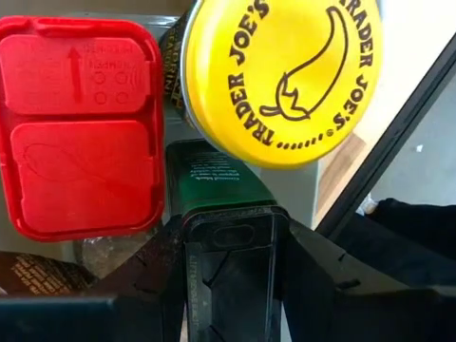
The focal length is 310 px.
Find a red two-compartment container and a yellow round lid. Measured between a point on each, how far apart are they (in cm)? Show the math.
Red two-compartment container: at (73, 74), depth ≈ 8.3 cm
Yellow round lid: at (284, 56), depth ≈ 6.7 cm
Difference across the image ≈ 5.3 cm
Depth difference = 8.3 - 6.7 = 1.6 cm
Distance = √(difference across the image² + depth difference²) = √(5.3² + 1.6²) = 5.5 cm
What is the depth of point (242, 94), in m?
0.067
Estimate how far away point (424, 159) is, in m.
1.281
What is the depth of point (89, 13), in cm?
14.8
